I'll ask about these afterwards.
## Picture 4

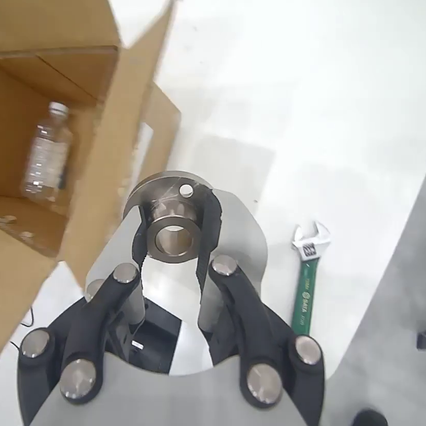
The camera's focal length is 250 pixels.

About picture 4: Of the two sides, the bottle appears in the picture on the left.
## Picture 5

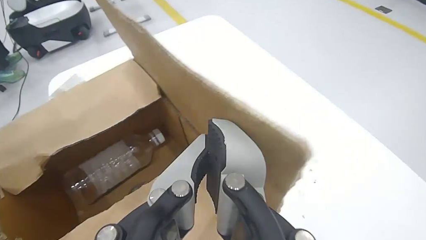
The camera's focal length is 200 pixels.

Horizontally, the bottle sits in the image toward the left.
